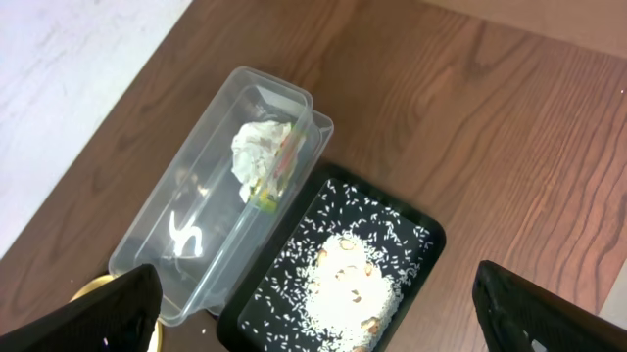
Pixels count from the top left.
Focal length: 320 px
How far back from the lens is point <103, 139>?
Answer:
608 mm
How far back from the lens is point <359, 44>?
Answer:
517 mm
How far back from the lens is point <621, 91>?
Answer:
393 mm
